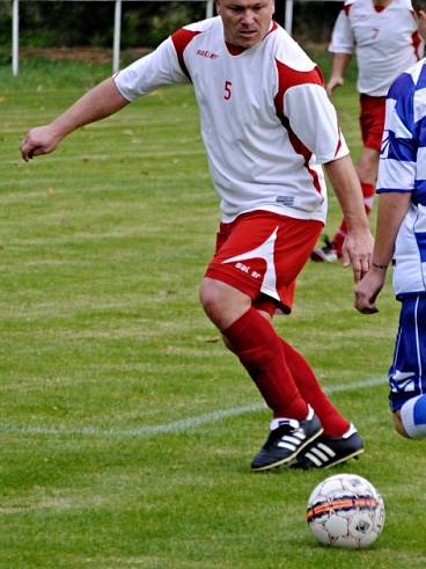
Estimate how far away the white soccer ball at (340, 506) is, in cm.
1093.0
